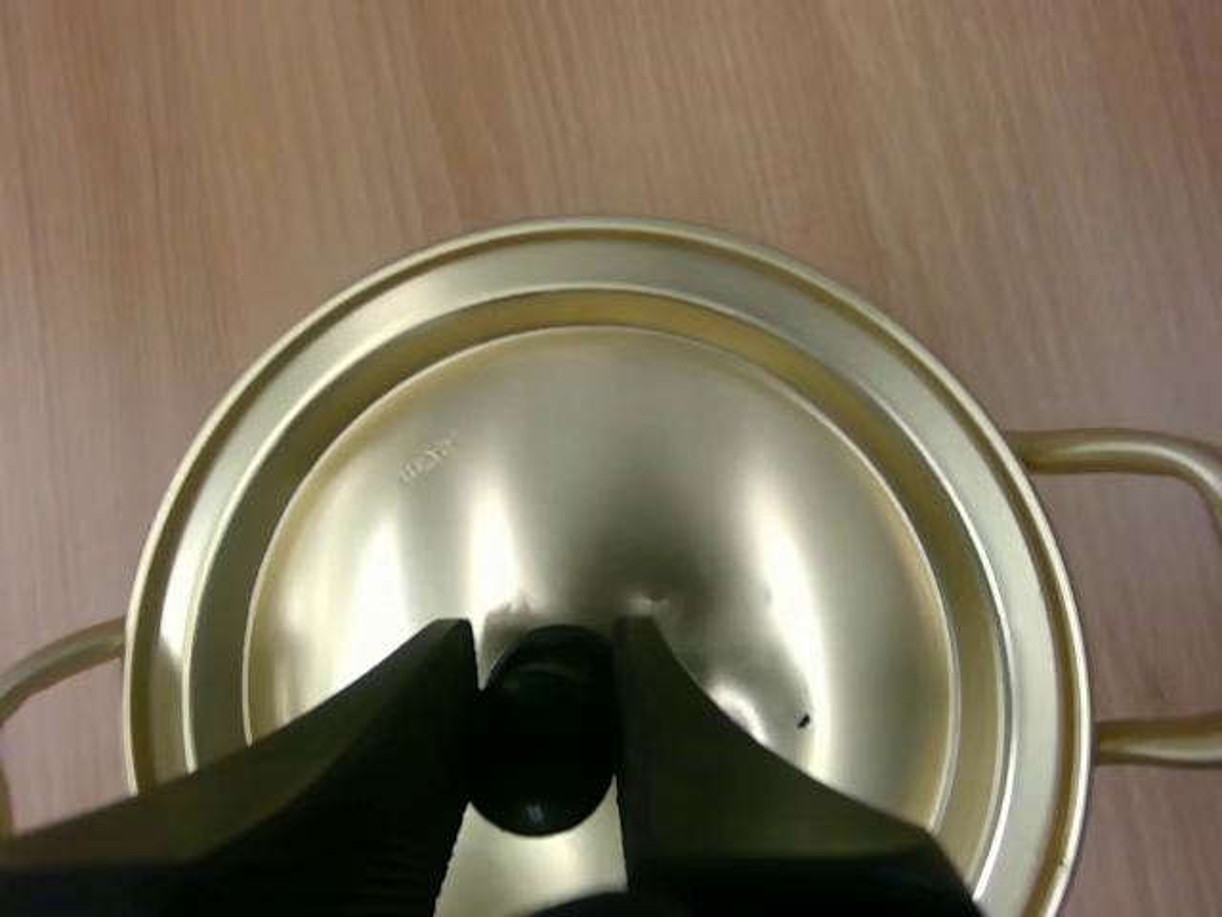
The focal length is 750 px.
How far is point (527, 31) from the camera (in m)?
0.219
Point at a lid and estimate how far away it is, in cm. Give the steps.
Location: (846, 606)
Edges: (179, 472), (1071, 605)
Size in pixels = √((1071 - 179)² + (605 - 472)²) = 902 px
True size ≈ 16.0 cm
Depth = focal length × true size / size in pixels = 750 × 16.0 / 902 = 13.3 cm
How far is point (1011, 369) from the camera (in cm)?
19.6
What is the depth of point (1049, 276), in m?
0.196
